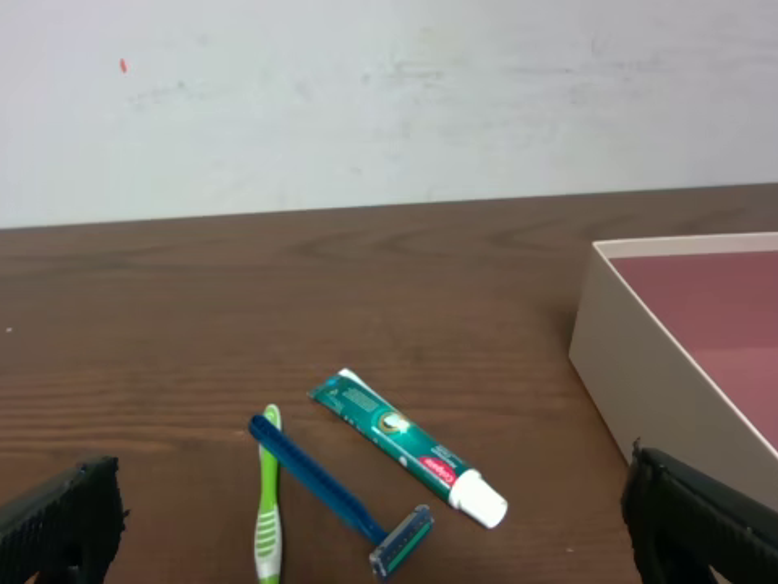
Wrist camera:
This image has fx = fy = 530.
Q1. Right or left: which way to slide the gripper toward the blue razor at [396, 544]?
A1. Looks like right.

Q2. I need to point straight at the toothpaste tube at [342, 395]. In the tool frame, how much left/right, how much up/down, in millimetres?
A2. To line the gripper up with the toothpaste tube at [342, 395] in its own frame, it should move 12mm to the left and 132mm down.

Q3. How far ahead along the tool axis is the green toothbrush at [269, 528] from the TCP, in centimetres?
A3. The green toothbrush at [269, 528] is 10.5cm ahead.

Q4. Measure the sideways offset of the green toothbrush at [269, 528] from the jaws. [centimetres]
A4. 4.4cm to the left to line up with the green toothbrush at [269, 528].

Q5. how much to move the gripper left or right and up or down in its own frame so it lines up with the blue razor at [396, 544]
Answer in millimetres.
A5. The in-plane displacement from the gripper axis to the blue razor at [396, 544] amounts to 17mm to the right and 143mm down.

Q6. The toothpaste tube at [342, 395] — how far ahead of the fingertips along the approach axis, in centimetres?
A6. 19.9cm.

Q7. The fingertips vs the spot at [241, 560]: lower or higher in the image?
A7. In the image, the fingertips appear higher than the spot at [241, 560].

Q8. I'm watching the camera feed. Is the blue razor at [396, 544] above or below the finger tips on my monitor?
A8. The blue razor at [396, 544] appears below the finger tips in the shot.

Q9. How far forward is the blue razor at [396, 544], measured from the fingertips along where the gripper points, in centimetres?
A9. Estimated 9.9cm.

